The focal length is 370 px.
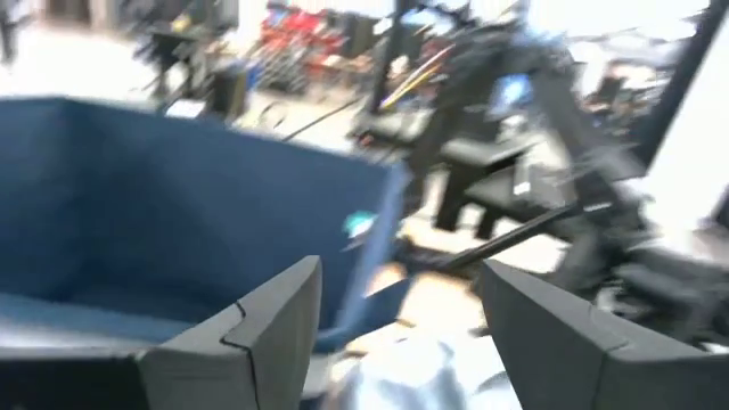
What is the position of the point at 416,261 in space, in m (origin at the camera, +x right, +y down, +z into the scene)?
(0.089, 0.096, 0.675)

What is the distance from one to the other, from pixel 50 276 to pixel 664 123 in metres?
0.81

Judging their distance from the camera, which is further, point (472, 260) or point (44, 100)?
point (472, 260)

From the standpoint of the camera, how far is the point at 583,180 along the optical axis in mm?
377

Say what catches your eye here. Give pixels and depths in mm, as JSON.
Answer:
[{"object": "navy bin", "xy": [171, 205], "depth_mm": 430}]

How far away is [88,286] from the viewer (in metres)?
0.45

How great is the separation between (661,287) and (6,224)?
0.63 meters

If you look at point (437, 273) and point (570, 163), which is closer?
point (570, 163)

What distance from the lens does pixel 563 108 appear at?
1.312 ft

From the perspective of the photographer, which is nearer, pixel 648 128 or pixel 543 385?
pixel 543 385

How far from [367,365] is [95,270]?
360mm

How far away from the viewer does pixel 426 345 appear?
19.89 inches

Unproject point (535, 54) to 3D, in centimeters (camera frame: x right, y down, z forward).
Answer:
(19.1, -17.6, 41.6)

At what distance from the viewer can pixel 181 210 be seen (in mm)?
431

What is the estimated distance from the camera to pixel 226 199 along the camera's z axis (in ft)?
1.39

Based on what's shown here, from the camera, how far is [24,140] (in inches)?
13.89

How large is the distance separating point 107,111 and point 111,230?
0.468ft

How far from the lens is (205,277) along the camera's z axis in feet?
1.47
